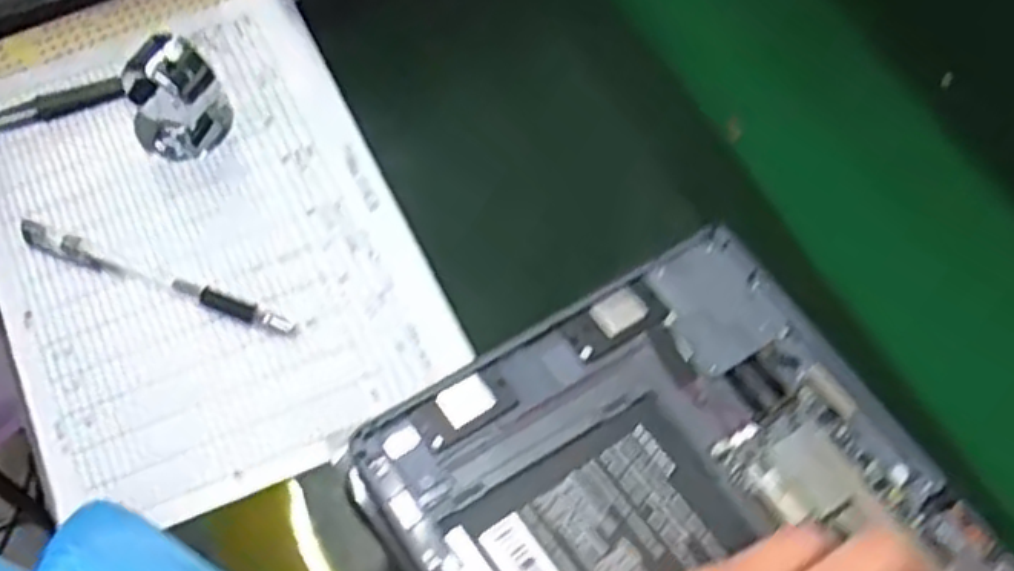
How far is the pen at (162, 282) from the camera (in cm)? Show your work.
Edges: (20, 231), (297, 332)
True size parallel to the image plane: about 15.4 cm
Apparent size = sqrt((297 - 20)^2 + (332 - 231)^2) = 295 px
Focal length: about 960 px
Distance from the camera = focal length * true size / apparent size = 960 * 15.4 / 295 = 50.1 cm
